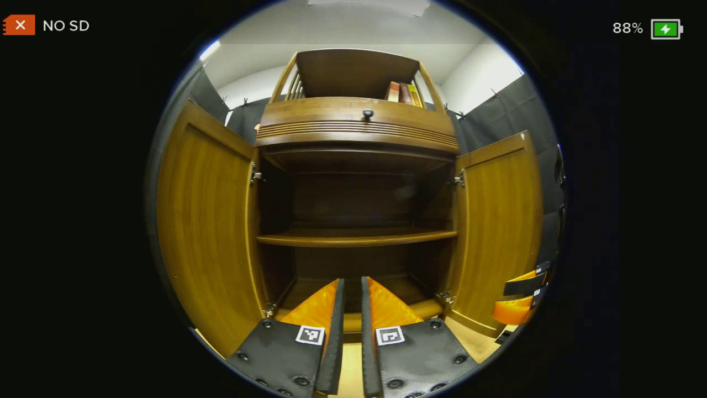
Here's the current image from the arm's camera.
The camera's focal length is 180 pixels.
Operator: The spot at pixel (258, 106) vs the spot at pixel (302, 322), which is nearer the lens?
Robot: the spot at pixel (302, 322)
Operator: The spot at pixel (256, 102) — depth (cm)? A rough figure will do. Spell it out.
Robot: eighty-four centimetres
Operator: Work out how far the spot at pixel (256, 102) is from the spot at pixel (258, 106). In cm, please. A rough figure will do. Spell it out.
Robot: four centimetres
